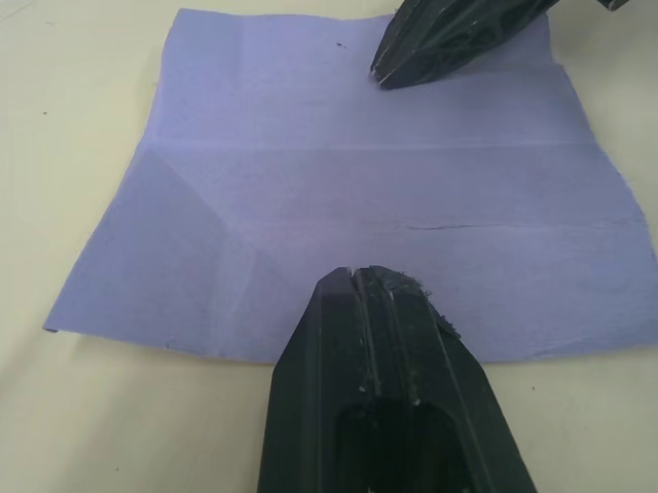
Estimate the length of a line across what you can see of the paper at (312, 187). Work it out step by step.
Physical size ≈ 14.0 cm
Opposite edges: (123, 183), (631, 195)
Size in pixels = √((631 − 123)² + (195 − 183)²) = 508 px
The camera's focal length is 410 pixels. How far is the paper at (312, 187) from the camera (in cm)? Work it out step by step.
Distance = focal length × physical size / size in pixels = 410 × 14.0 / 508 = 11.3 cm
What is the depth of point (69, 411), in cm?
8.7
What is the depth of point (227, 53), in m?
0.14
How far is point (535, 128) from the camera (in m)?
0.12
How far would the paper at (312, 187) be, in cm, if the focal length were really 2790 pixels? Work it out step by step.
Distance = focal length × physical size / size in pixels = 2790 × 14.0 / 508 = 76.9 cm
